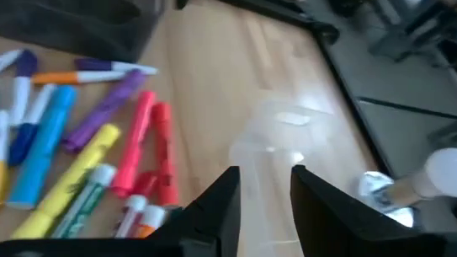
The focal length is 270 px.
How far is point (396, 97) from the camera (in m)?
2.88
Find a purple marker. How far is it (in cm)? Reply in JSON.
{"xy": [76, 140], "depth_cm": 24.2}
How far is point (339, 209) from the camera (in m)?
0.07
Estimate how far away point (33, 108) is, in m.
0.24
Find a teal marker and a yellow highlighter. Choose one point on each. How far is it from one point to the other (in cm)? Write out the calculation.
Teal marker: pixel (71, 225), depth ≈ 20.6 cm
Yellow highlighter: pixel (33, 229), depth ≈ 19.5 cm
Difference across the image ≈ 2.1 cm
Depth difference = 20.6 - 19.5 = 1.1 cm
Distance = √(difference across the image² + depth difference²) = √(2.1² + 1.1²) = 2.4 cm
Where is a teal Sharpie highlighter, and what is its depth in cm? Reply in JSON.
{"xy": [23, 195], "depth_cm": 20.3}
